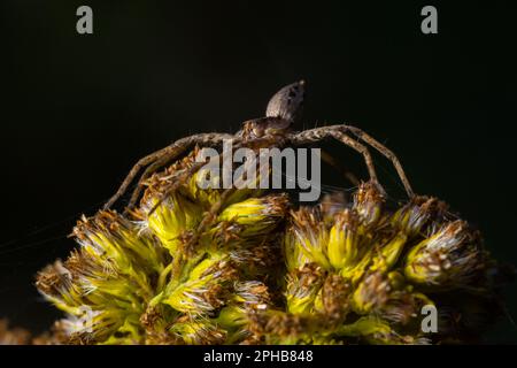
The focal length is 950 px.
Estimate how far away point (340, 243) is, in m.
0.086
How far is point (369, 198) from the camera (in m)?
0.089
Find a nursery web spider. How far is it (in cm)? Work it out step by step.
Position in the image: (261, 138)
Edge pixels: (130, 170), (392, 152)
Size in pixels = √((392 − 130)² + (170 − 152)²) = 263 px
Physical size ≈ 3.0 cm
Depth = focal length × physical size ÷ size in pixels = 950 × 3.0 ÷ 263 = 10.8 cm
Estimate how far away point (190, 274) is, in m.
0.090
